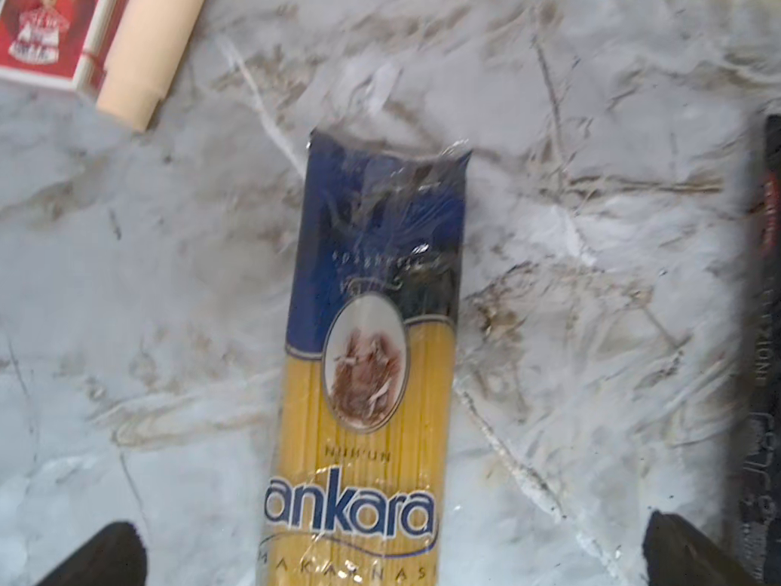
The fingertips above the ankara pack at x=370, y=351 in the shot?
Nope.
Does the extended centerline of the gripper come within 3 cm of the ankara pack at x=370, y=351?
Nope.
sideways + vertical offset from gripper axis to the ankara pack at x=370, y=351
Left: 9 mm, down: 44 mm.
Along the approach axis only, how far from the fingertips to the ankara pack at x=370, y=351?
122 mm.
